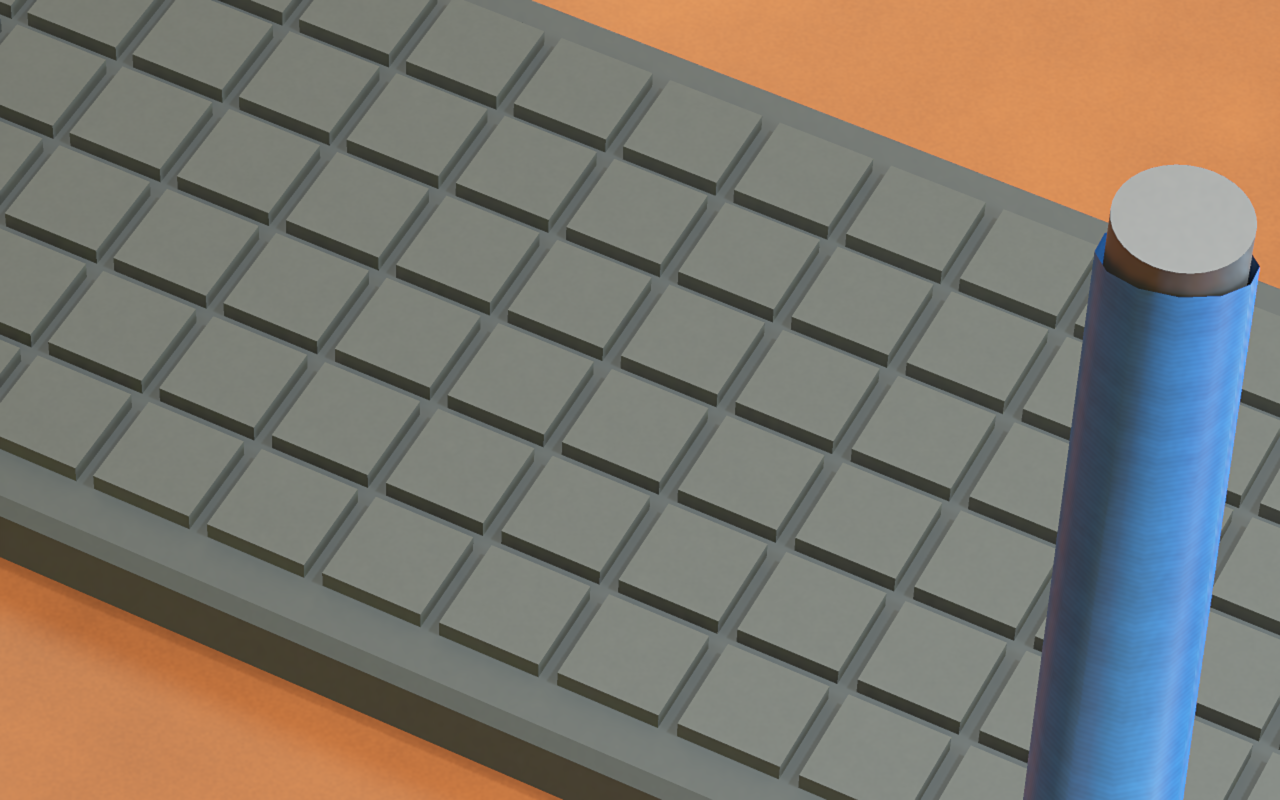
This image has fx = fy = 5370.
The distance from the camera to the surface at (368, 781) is 0.767 meters.
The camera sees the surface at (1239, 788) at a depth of 0.753 meters.
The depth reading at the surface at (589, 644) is 0.762 meters.
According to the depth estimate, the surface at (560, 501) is 0.779 meters from the camera.
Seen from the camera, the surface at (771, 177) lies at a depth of 0.822 meters.
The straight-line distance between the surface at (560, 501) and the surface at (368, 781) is 0.050 meters.
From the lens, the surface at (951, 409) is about 0.793 meters away.
